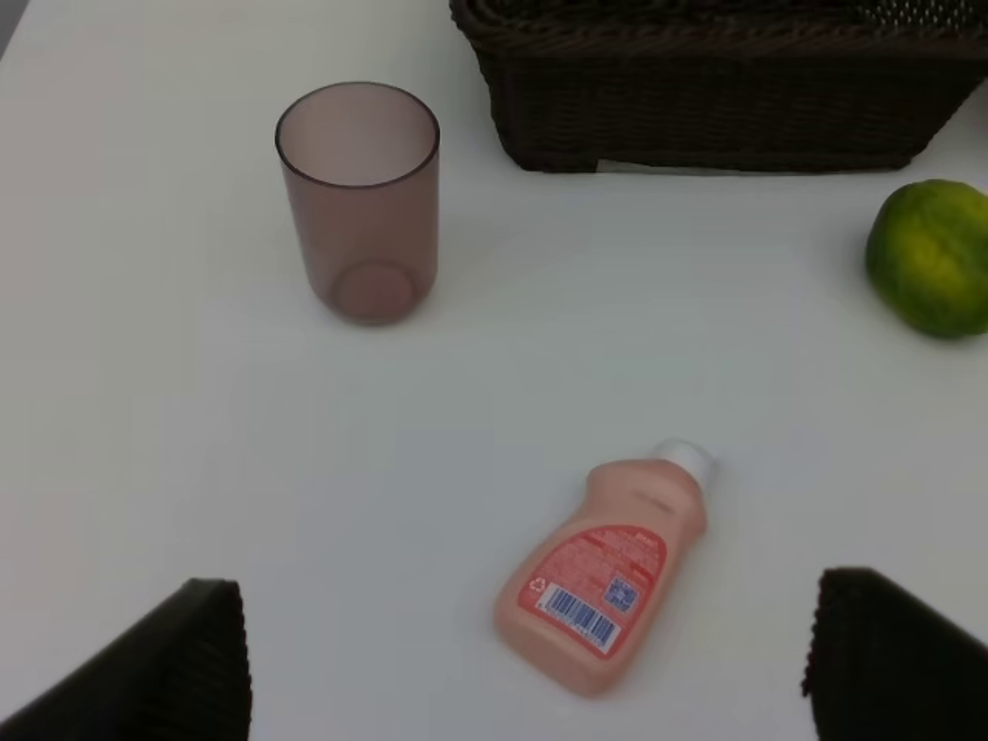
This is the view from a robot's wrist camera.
If you covered the right half of this photo with your hand, would most of the dark brown basket at pixel column 783, row 85 still be visible?
A. yes
B. no

B

Turning the picture 90 degrees clockwise into portrait, which half would hold the green-yellow fruit at pixel column 928, row 243, the top or bottom?
A. bottom
B. top

A

In photo terms, if a rope tied to the green-yellow fruit at pixel column 928, row 243 is pulled rightwards, does the green-yellow fruit at pixel column 928, row 243 move away from the centre or toward the centre?
A. away from the centre
B. toward the centre

A

When the pink bottle at pixel column 578, row 609 is spotted before the translucent mauve cup at pixel column 358, row 142 during a straight side-to-side glance across the photo, toward which side, right or left, is the glance moving?
A. left
B. right

A

If a person described the pink bottle at pixel column 578, row 609 as being to the left of the translucent mauve cup at pixel column 358, row 142 here, did they make an error?
A. no
B. yes

B

Between the dark brown basket at pixel column 783, row 85 and the image centre, which has the larger pixel x-coordinate, the centre or the object?
A. the centre
B. the object

B

